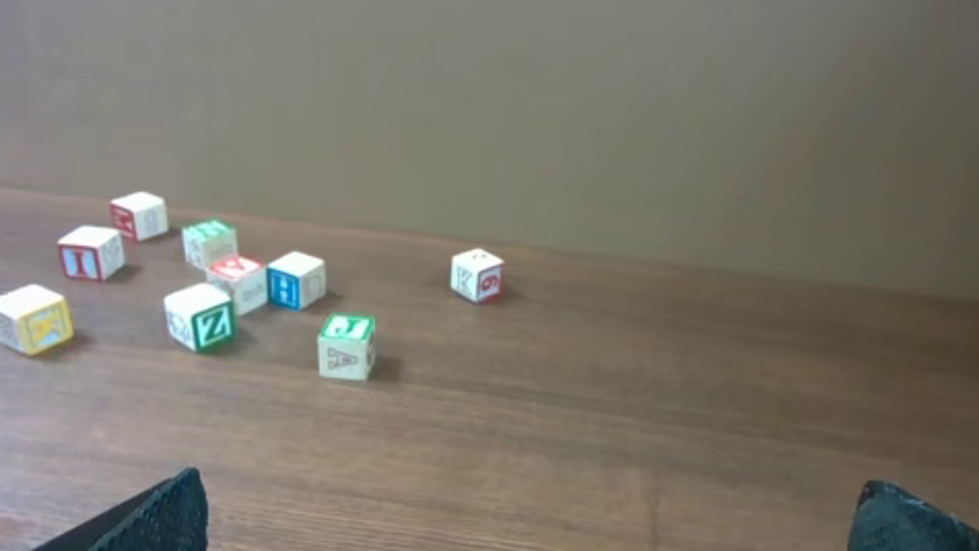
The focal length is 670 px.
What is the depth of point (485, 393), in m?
0.427
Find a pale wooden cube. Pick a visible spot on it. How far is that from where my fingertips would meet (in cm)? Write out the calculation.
Where the fingertips would meet: at (528, 514), depth ≈ 9.5 cm
Pale wooden cube: at (29, 318), depth ≈ 40.4 cm
Forward = object depth - fingertip depth = 40.4 - 9.5 = 30.9 cm
Right of the fingertips ≈ -30.5 cm
Down from the fingertips ≈ -0.4 cm
Straight-line distance = √(forward² + right² + down²) = √(30.9² + (-30.5)² + (-0.4)²) = 43.4 cm
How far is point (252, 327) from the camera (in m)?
0.467
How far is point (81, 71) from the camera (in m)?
0.596
